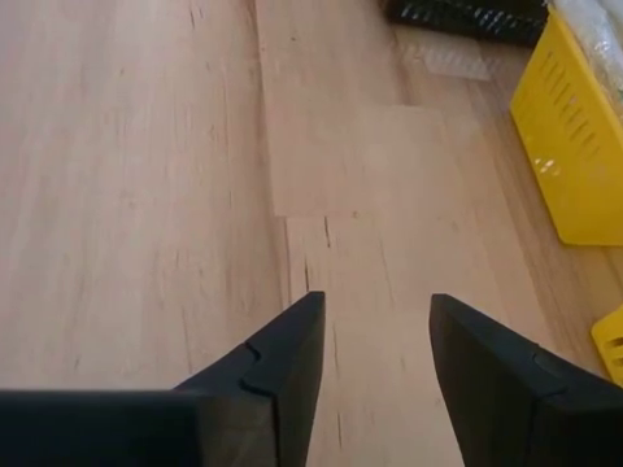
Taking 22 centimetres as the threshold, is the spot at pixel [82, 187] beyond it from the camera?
No.
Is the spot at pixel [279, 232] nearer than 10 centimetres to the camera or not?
No.
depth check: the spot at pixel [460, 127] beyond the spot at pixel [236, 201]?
Yes.
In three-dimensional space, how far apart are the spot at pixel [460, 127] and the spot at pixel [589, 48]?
7 centimetres.
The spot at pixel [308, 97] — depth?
20 centimetres.
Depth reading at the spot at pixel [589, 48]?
18 centimetres.
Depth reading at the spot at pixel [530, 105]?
20 centimetres.
